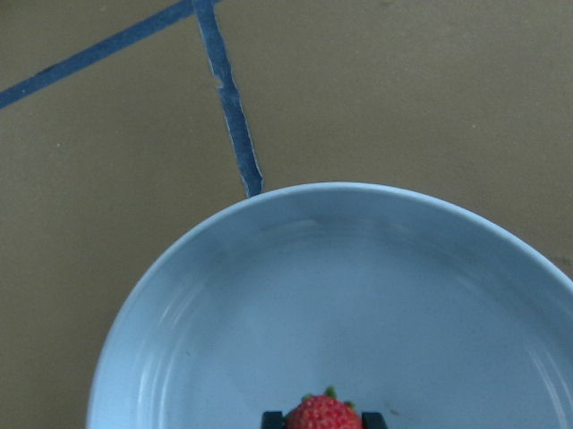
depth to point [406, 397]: 15.9 centimetres
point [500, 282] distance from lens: 14.4 centimetres
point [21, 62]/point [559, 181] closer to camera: point [559, 181]
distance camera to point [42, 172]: 22.0 centimetres
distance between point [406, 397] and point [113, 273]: 14.5 centimetres
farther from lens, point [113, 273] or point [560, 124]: point [113, 273]
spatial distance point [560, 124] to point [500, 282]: 6.6 centimetres
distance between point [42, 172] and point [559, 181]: 24.1 centimetres
